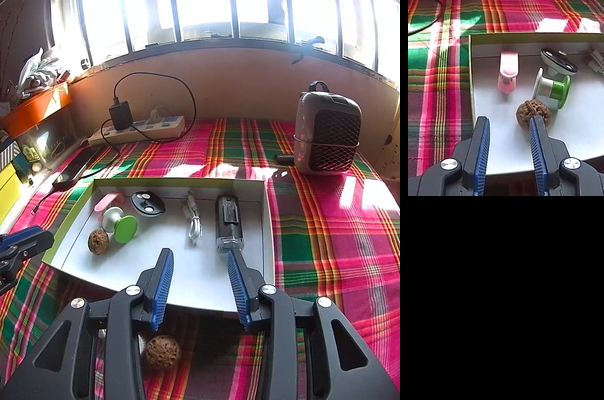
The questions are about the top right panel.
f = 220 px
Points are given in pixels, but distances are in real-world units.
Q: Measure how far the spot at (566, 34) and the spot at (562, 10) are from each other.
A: 127 mm
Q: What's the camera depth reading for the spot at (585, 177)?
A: 74 mm
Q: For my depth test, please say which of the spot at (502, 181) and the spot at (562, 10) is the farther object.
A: The spot at (562, 10)
